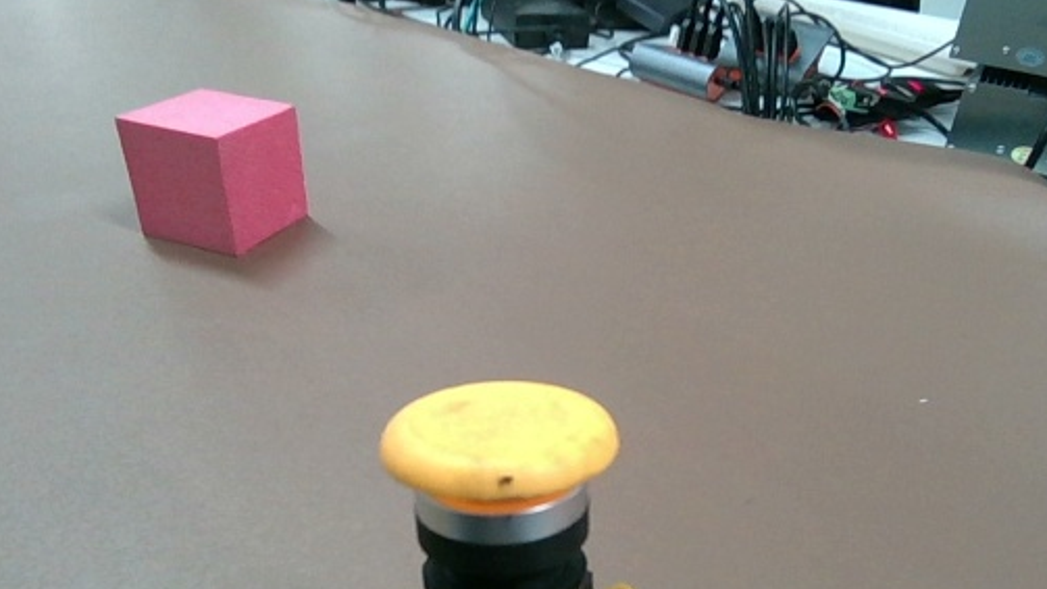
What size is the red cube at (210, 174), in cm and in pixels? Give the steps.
Physical size ≈ 8.3 cm
Endpoints: (133, 193), (301, 152)
Apparent size = sqrt((301 - 133)^2 + (193 - 152)^2) = 173 px
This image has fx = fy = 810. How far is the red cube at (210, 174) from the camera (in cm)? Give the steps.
Depth = focal length * physical size / apparent size = 810 * 8.3 / 173 = 38.9 cm
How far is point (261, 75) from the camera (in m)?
0.66
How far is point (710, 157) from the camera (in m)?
0.56
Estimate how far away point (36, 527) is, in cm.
24.3
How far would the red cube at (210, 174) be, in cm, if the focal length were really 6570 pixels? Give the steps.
Depth = focal length * physical size / apparent size = 6570 * 8.3 / 173 = 315.2 cm
